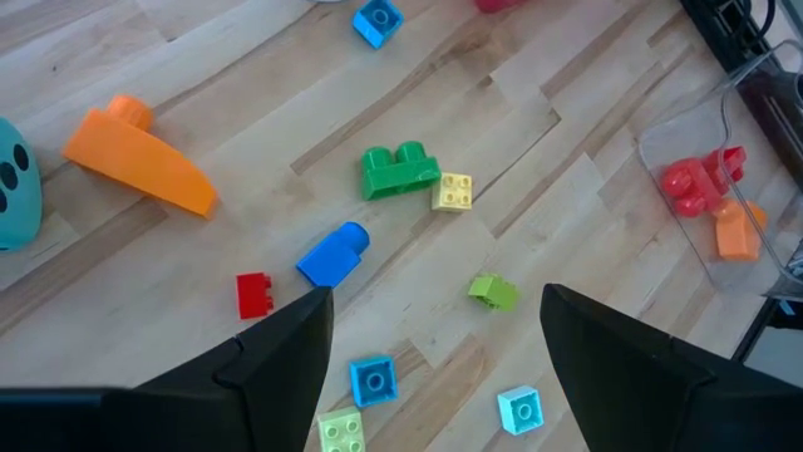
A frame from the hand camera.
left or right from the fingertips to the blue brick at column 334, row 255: left
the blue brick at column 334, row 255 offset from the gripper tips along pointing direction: 19.1 centimetres
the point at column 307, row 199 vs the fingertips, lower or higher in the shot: higher
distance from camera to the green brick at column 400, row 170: 34.1 centimetres
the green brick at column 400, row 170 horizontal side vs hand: left
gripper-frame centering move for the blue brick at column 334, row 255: left: 6.5 centimetres, down: 7.0 centimetres
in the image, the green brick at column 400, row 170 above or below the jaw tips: above
